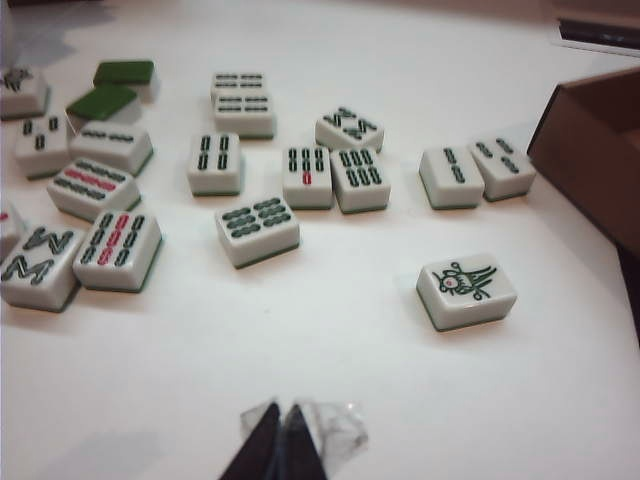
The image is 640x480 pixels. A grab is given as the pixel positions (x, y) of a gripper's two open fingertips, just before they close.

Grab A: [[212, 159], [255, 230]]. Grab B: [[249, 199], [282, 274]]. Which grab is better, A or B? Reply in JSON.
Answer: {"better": "B", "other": "finger_hits_object"}

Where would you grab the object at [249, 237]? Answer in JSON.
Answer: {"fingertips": [[230, 198], [288, 280]]}

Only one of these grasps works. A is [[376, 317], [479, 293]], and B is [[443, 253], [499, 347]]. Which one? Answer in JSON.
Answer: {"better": "B", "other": "finger_hits_object"}

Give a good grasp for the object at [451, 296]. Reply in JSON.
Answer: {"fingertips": [[435, 250], [495, 354]]}

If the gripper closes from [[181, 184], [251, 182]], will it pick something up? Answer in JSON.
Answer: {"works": true}

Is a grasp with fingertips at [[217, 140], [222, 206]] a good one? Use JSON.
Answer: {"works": true}

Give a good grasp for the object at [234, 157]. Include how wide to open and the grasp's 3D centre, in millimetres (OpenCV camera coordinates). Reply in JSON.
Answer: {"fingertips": [[177, 172], [257, 170]], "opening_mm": 56, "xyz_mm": [-79, -50, 324]}

